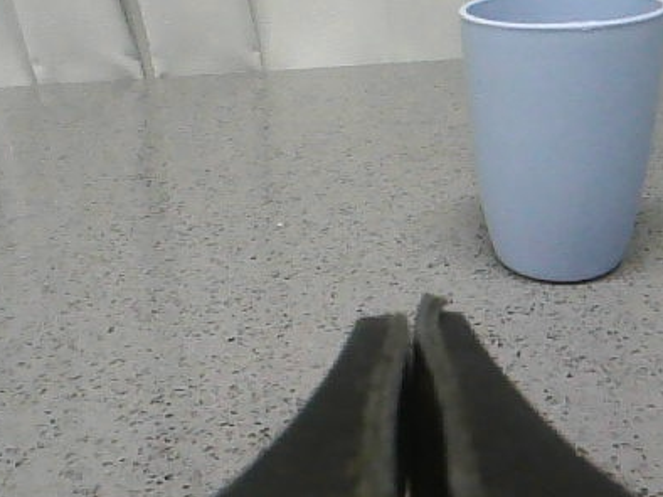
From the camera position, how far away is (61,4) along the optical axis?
0.655m

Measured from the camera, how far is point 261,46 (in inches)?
26.61

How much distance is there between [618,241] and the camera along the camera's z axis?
315 millimetres

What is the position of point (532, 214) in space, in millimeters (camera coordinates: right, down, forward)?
(76, -13, 308)

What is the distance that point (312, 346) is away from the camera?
0.984 feet

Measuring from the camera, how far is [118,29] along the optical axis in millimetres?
665

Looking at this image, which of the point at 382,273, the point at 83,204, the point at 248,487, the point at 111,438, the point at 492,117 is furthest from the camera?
the point at 83,204

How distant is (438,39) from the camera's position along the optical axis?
662mm

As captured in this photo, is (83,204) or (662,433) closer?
(662,433)

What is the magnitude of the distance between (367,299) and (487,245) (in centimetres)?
6.7

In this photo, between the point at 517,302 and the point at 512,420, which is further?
the point at 517,302

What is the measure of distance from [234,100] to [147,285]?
273 mm

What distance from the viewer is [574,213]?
30.2 centimetres

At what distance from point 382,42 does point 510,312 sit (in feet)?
1.338

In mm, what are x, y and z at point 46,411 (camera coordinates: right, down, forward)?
(-90, 51, 281)

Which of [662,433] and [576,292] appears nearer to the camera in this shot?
[662,433]

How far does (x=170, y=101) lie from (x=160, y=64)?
0.267ft

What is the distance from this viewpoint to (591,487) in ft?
0.243

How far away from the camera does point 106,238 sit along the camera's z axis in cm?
40.1

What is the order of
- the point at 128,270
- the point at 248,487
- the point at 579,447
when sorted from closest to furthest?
the point at 248,487
the point at 579,447
the point at 128,270

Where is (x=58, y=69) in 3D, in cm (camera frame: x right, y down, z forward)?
(-21.9, -14.4, 68.0)

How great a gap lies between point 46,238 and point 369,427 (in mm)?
349

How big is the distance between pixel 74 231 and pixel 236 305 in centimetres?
12.2
